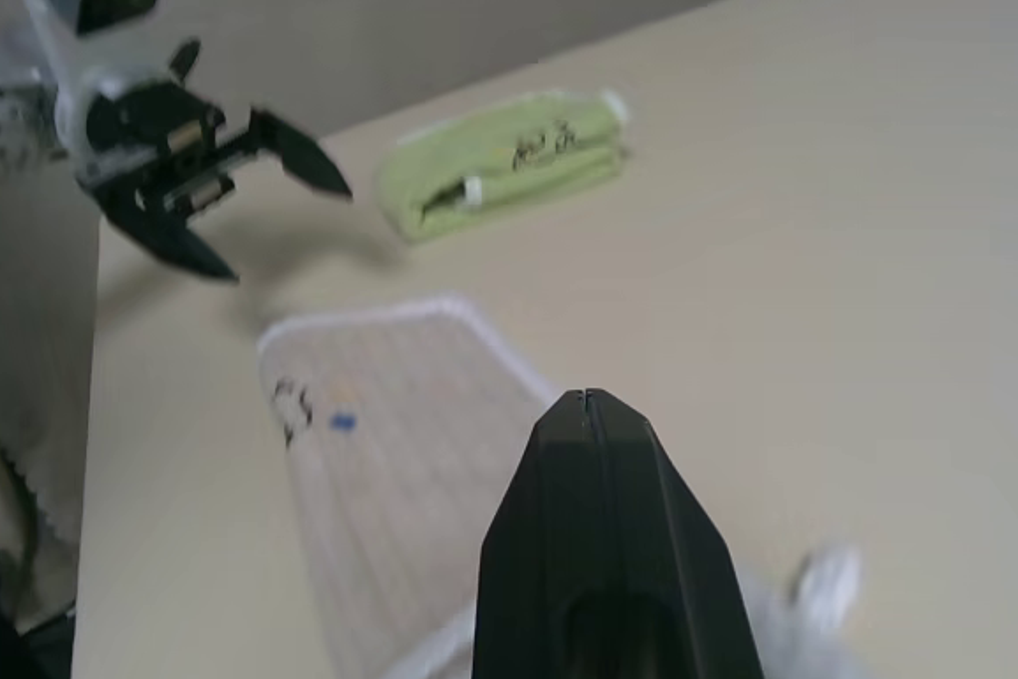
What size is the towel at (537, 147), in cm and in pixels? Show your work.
Real size: about 16.5 cm
Edges: (380, 198), (627, 119)
Size in the image = sqrt((627 - 380)^2 + (198 - 119)^2) = 259 px
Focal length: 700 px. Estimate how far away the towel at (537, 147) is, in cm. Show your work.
Distance = focal length * real size / size in the image = 700 * 16.5 / 259 = 44.6 cm
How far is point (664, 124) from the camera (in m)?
0.476
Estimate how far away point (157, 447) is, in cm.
34.5
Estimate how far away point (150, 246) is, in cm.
36.3
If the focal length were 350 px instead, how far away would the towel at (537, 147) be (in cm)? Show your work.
Distance = focal length * real size / size in the image = 350 * 16.5 / 259 = 22.3 cm
